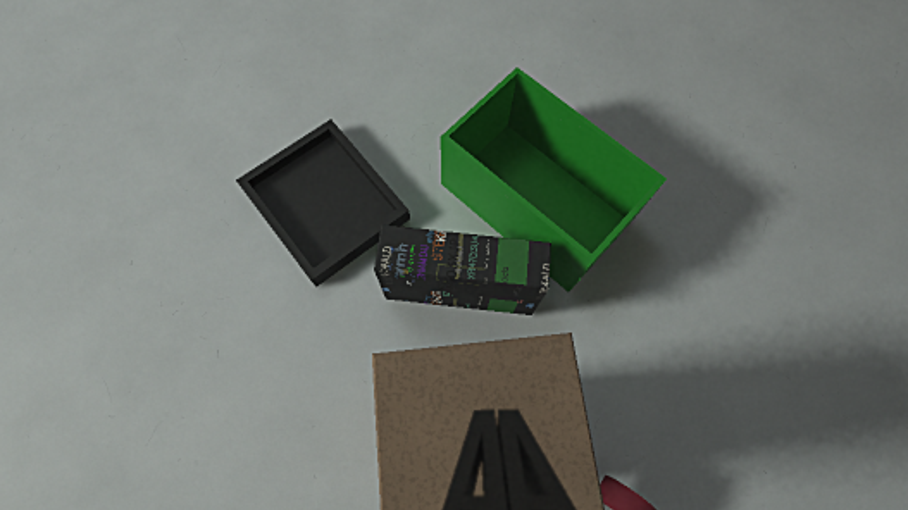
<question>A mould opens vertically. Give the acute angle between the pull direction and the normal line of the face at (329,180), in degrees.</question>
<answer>0</answer>
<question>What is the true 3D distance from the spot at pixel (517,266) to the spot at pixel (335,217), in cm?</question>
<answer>13.3</answer>
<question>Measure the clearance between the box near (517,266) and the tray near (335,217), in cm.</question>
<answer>1.6</answer>
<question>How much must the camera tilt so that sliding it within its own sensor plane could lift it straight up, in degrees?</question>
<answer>70</answer>
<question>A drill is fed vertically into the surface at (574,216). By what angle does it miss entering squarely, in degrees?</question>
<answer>0</answer>
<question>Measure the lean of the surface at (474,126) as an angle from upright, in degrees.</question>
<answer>1</answer>
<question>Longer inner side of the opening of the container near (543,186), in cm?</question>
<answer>10.4</answer>
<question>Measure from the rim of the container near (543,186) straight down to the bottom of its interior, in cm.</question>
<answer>5.7</answer>
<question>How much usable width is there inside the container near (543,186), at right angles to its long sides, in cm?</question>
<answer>6.1</answer>
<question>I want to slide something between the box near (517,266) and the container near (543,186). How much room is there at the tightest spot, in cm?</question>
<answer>0.7</answer>
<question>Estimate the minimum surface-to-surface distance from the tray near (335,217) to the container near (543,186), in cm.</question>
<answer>3.2</answer>
